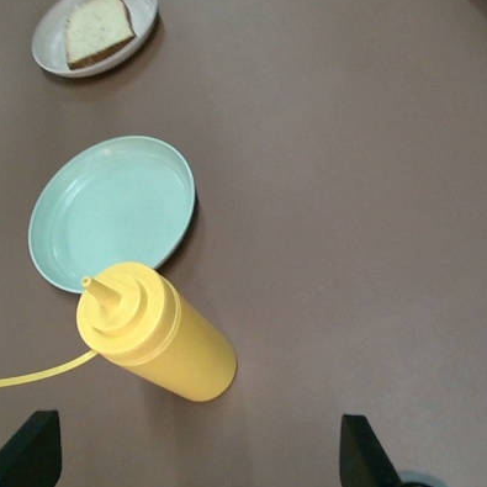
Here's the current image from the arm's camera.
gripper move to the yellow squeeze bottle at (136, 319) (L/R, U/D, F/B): left 48 millimeters / up 4 millimeters / forward 124 millimeters
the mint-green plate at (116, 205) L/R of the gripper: left
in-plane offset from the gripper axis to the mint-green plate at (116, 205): left 122 millimeters / up 68 millimeters
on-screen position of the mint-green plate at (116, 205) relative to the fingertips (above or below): above
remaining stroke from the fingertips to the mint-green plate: 391 millimeters
